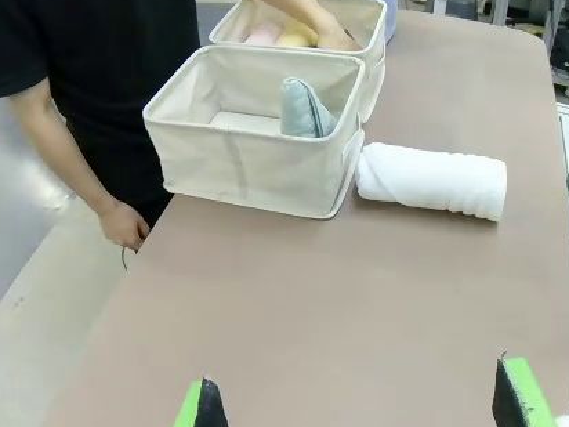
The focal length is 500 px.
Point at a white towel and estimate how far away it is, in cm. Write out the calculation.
Location: (420, 178)
Edges: (358, 166), (506, 191)
Apparent span = √((506 - 358)² + (191 - 166)²) = 150 px
True span ≈ 20.8 cm
Depth = focal length × true span / apparent span = 500 × 20.8 / 150 = 69.3 cm
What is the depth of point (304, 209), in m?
0.70
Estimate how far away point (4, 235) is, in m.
1.90
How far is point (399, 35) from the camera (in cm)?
105.0
